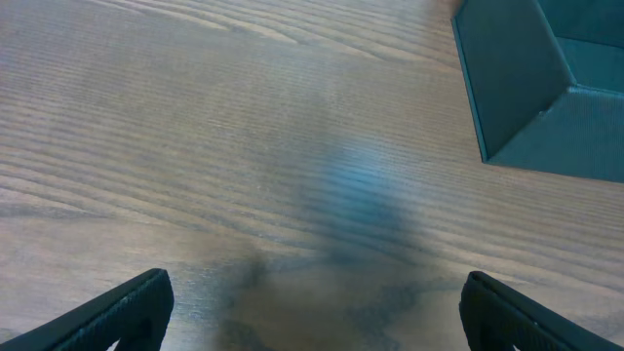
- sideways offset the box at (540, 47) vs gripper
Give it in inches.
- Right: 5.5 in.
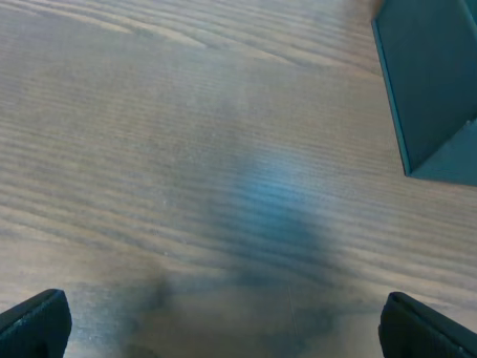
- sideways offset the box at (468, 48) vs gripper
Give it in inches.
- Right: 5.6 in.
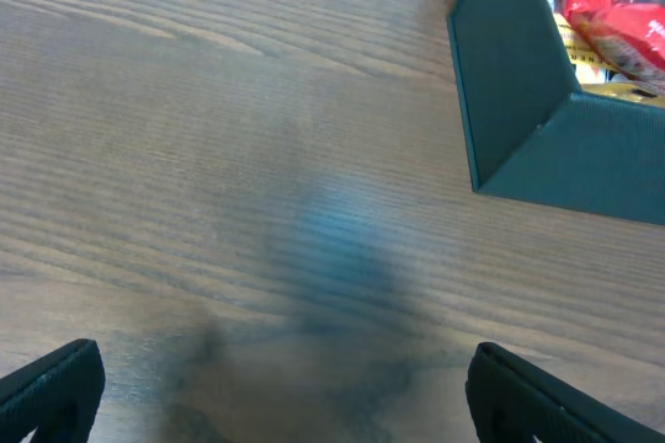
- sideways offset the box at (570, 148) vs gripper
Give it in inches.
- Right: 5.6 in.
